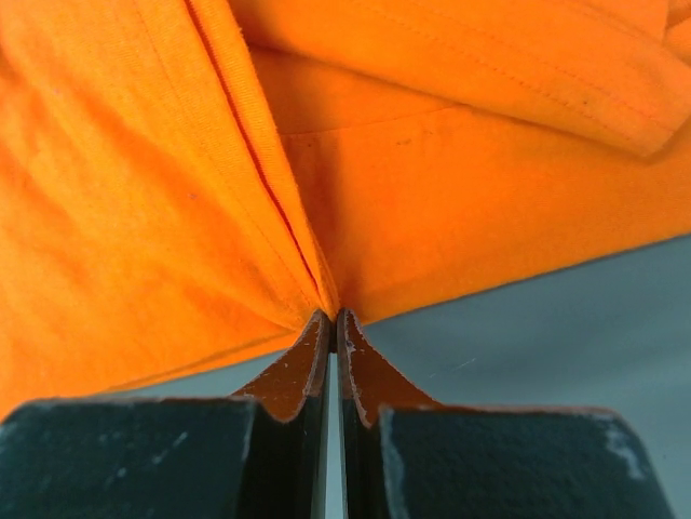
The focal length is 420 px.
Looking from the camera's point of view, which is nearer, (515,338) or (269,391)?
(269,391)

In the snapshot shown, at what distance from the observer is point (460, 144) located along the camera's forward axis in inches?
5.60

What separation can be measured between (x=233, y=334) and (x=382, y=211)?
0.073 metres

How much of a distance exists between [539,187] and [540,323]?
47 millimetres

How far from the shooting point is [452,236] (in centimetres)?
14.6

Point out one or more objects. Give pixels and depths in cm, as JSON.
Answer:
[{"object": "cloth", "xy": [162, 162], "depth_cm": 15.3}]

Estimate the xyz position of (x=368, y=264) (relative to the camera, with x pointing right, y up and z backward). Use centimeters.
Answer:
(0.8, 0.0, -15.1)

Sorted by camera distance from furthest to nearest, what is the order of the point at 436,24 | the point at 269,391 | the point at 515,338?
the point at 515,338 → the point at 436,24 → the point at 269,391

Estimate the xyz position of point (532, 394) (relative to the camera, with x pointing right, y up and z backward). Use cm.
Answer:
(6.9, -4.8, -15.4)

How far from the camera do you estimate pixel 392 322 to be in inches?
6.10

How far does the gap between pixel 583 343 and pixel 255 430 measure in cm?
14.6

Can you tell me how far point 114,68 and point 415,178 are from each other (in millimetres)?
111

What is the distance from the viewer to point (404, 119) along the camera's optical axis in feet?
0.470

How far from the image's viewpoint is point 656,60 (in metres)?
0.118

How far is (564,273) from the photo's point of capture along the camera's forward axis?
0.142 meters

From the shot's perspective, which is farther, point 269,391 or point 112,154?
point 112,154

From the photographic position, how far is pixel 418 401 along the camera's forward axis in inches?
2.98

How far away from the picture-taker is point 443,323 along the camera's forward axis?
15.2 cm
